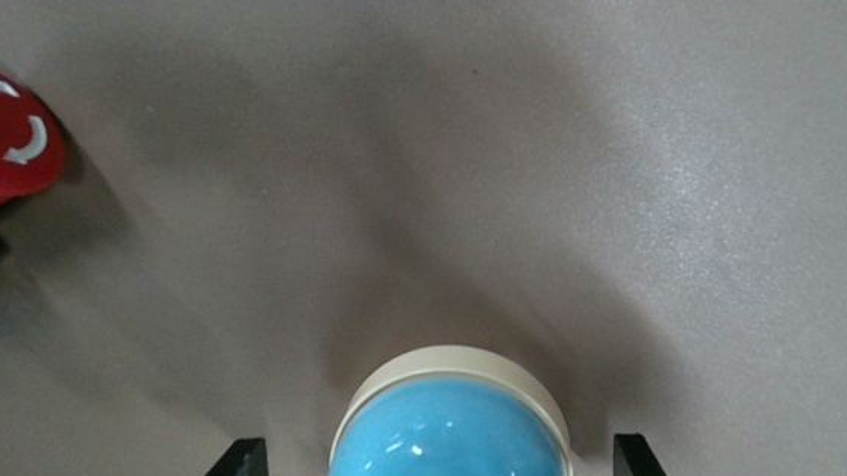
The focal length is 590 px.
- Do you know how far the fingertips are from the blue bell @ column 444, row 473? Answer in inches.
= 1.7
